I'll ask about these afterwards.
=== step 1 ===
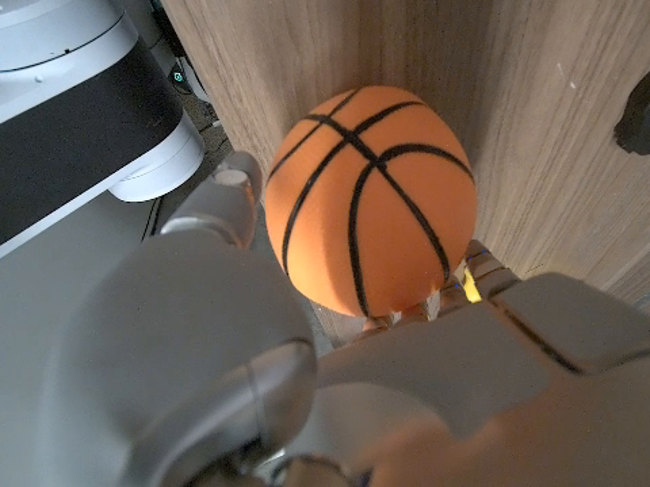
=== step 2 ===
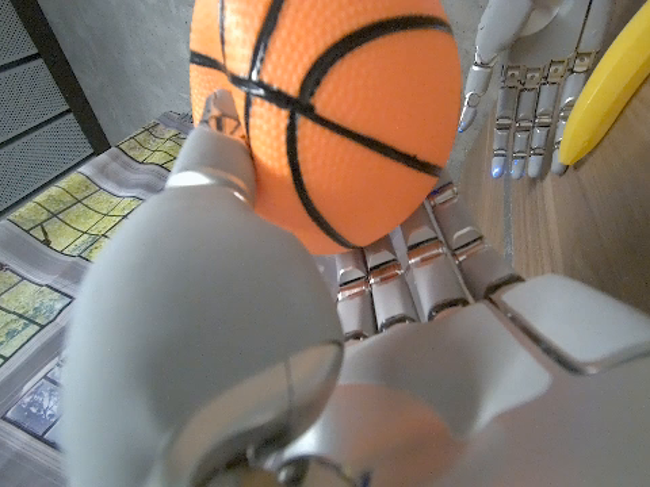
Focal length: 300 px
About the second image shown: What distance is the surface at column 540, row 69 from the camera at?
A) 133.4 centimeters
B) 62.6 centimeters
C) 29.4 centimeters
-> C) 29.4 centimeters
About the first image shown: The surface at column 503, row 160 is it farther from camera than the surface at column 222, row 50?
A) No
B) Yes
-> B) Yes
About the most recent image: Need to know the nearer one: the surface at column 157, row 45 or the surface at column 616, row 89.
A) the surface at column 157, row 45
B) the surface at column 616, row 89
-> B) the surface at column 616, row 89
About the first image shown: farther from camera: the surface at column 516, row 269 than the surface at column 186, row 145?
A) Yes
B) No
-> B) No
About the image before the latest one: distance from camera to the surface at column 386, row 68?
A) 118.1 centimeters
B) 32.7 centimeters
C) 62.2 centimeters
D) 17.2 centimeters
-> D) 17.2 centimeters
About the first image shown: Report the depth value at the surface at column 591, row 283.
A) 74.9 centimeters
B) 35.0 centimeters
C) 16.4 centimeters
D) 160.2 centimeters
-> B) 35.0 centimeters
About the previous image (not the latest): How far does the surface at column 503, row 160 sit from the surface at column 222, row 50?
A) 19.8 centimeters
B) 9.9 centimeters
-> A) 19.8 centimeters
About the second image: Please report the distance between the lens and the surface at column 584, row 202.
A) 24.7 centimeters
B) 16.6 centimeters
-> A) 24.7 centimeters
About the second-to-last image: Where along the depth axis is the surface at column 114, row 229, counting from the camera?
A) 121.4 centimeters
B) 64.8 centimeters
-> A) 121.4 centimeters
